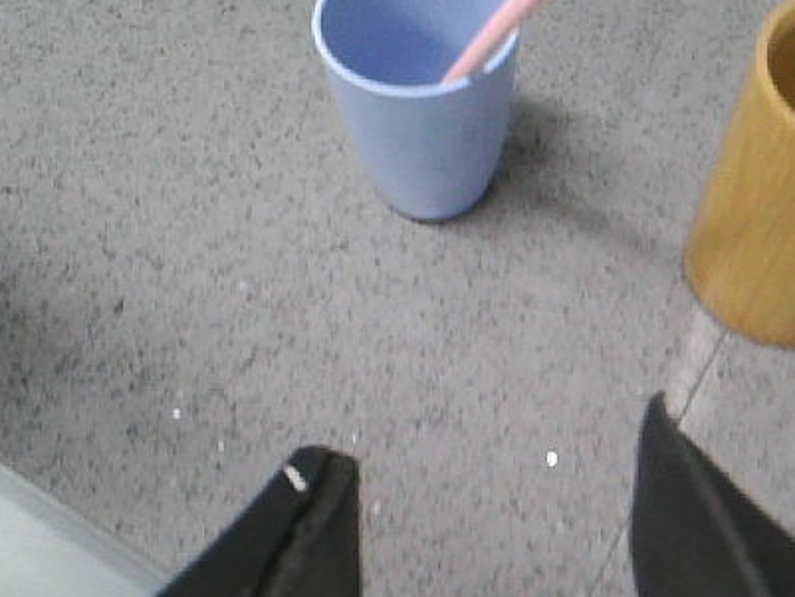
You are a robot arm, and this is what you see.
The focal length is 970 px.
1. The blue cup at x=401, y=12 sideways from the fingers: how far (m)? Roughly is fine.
I'd say 0.03 m to the left.
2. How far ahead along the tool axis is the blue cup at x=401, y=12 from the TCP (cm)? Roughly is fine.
32 cm more.
